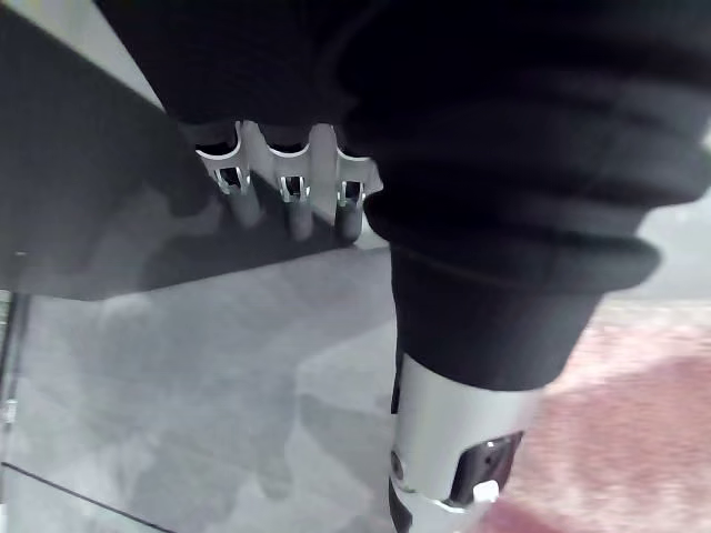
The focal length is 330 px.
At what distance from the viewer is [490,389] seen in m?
0.073

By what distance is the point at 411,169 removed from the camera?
0.061 metres

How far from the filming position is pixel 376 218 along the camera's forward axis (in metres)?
0.074

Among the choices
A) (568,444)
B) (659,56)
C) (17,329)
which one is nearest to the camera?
(659,56)

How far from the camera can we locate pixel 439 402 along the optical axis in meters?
0.077

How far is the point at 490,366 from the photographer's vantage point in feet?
0.231

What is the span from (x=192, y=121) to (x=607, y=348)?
0.601 feet

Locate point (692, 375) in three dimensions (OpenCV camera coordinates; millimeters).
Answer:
(139, 41, 139)

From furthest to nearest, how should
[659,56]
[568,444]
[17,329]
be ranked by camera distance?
[17,329] → [568,444] → [659,56]

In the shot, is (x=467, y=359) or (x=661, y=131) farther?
(x=467, y=359)

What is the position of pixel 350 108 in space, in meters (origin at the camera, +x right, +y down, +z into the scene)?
(-0.002, -0.032, 0.062)

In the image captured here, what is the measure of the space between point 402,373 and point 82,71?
0.354ft

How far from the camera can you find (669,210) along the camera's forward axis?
15.0cm

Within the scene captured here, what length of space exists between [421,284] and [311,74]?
0.045m

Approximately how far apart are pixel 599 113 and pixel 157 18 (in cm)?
7.2

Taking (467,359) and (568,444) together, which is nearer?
(467,359)

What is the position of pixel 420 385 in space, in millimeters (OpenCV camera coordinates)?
(14, 26, 80)

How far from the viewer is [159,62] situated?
63 millimetres

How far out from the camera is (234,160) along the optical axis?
114 millimetres

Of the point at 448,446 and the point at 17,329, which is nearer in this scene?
the point at 448,446

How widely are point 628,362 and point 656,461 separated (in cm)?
4.1

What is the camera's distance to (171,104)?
2.85 inches
